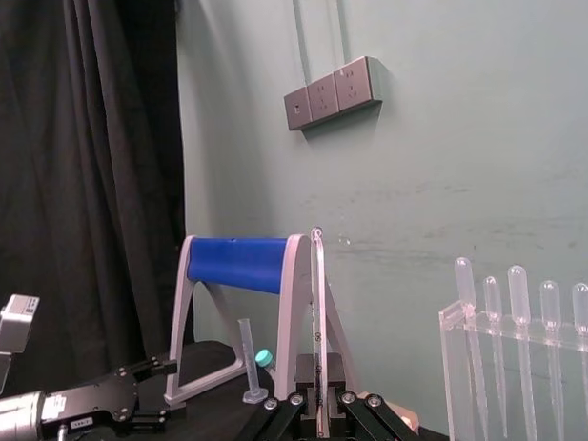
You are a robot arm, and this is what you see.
proximity winner the point at [375, 209] vs the point at [211, 196] ... the point at [375, 209]
line length the point at [1, 168] to the point at [188, 371] ... 32.9 inches
d(the point at [211, 196], the point at [583, 48]) ... 44.3 inches
farther from camera (the point at [188, 371] vs the point at [583, 48]) ... the point at [188, 371]
measured distance the point at [277, 203] to the point at [172, 132] ... 19.4 inches
